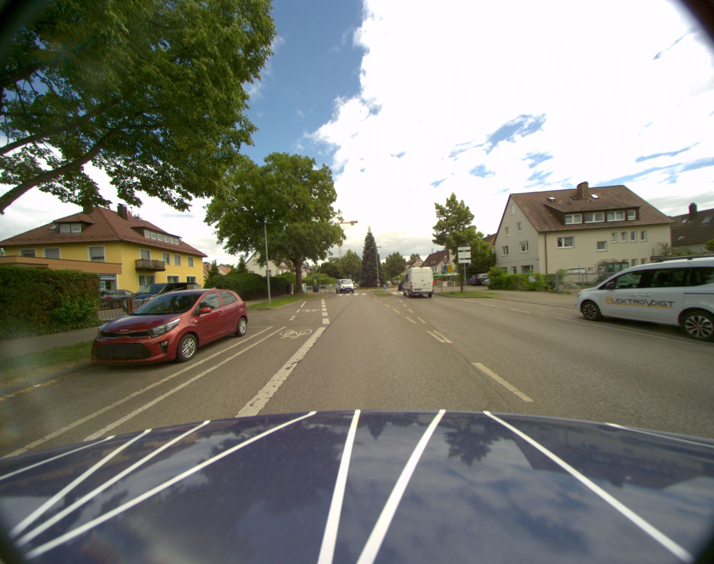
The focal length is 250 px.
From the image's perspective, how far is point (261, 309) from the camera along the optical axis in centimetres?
1551

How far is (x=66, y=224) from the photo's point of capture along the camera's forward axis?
25252mm

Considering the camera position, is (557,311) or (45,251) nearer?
(557,311)

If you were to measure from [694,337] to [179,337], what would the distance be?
11.0m

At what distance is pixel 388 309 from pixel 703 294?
10686 mm

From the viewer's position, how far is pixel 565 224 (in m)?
29.3

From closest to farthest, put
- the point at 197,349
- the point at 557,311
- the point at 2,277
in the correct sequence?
the point at 197,349, the point at 2,277, the point at 557,311

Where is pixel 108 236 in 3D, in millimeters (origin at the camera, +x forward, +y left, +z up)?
(25146, 25012, 4878)

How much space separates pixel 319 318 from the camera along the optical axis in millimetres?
11669

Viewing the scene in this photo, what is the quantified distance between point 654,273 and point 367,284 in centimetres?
4348

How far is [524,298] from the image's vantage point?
17072 millimetres

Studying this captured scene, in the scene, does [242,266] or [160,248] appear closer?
[160,248]

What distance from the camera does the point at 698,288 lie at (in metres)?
5.44

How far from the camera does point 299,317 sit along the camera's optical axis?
39.8ft

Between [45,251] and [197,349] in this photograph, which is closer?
[197,349]

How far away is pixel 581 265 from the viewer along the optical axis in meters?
29.2

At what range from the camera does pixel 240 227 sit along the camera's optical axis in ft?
70.3

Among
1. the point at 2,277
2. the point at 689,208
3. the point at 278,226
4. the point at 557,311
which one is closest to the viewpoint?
the point at 2,277

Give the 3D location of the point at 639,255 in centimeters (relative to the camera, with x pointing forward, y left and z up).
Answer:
(2874, -3223, 333)

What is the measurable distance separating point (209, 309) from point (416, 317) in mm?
7850

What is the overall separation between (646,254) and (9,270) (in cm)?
4812

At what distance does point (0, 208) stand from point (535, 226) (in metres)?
38.1

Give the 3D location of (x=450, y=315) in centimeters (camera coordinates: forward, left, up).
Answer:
(1130, -416, -140)
